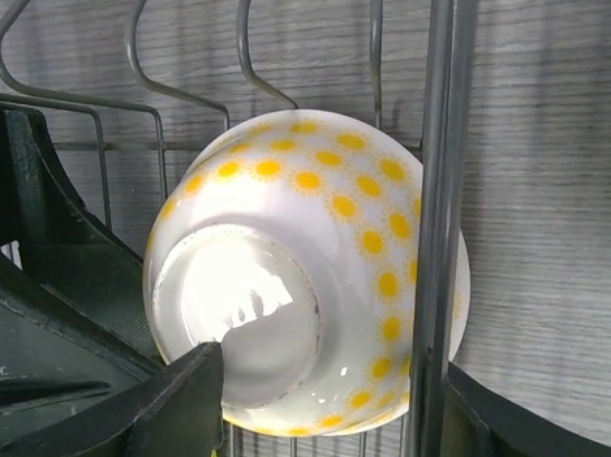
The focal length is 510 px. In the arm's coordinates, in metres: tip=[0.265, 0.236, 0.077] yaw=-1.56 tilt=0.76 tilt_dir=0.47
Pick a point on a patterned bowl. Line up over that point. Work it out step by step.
Patterned bowl: pixel (283, 248)
Going straight down, the gripper lands at: (314, 360)
Offset right in the image ≈ 0.001 m
Offset up in the image ≈ 0.035 m
Image right, in the arm's axes = (cos(yaw), sin(yaw)) = (cos(-1.56), sin(-1.56)) = (0.011, -1.000)
Image up, in the arm's axes = (-sin(yaw), cos(yaw)) = (1.000, 0.011)
Move = offset right × image right + offset up × image up = 0.001 × (0.011, -1.000) + 0.035 × (1.000, 0.011) = (0.035, -0.001) m
New position = tip + move = (0.265, 0.236) + (0.035, -0.001) = (0.300, 0.235) m
Length of the move = √(0.035² + (-0.001)²) = 0.035 m
Lined up before moving (within 0.02 m)? 0.035 ≥ 0.02, so no
